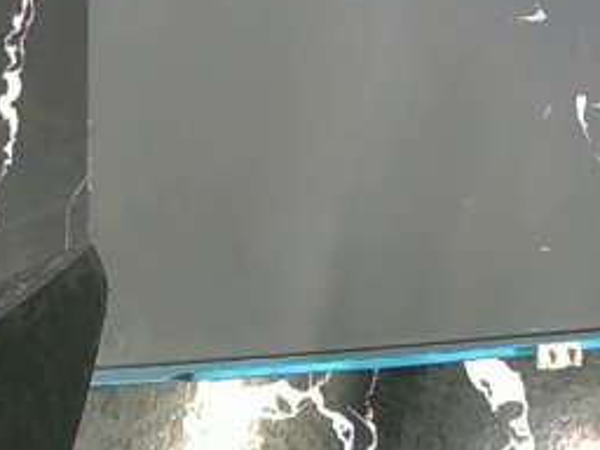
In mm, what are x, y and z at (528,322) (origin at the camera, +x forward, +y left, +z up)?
(283, -72, -30)

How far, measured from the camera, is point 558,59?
0.296 m

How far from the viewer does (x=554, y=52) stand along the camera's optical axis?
0.975ft

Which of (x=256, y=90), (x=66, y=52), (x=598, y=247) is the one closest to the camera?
(x=598, y=247)

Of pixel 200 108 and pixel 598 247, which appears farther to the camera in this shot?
pixel 200 108

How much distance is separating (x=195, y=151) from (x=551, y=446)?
15.9cm

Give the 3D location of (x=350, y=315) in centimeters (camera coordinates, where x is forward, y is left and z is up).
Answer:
(28.9, -1.6, -2.8)

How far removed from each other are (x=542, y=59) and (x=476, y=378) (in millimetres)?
114

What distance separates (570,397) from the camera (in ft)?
1.045

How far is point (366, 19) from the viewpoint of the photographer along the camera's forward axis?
30.6cm

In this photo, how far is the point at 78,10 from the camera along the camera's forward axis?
0.365 metres

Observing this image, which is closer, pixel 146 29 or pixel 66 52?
pixel 146 29

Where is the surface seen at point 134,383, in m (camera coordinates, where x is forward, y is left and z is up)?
(0.336, 0.058, -0.056)

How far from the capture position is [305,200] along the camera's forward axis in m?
0.297

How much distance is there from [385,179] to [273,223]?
39 mm

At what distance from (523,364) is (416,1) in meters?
0.133

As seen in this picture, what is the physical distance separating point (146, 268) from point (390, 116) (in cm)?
9.3

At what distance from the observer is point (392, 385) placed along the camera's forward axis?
0.326 metres

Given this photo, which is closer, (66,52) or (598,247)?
(598,247)

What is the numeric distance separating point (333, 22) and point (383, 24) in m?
0.017

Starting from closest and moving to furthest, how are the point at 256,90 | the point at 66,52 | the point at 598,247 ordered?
the point at 598,247
the point at 256,90
the point at 66,52

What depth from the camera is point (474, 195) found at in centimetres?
29.2

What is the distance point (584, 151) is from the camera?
290 mm
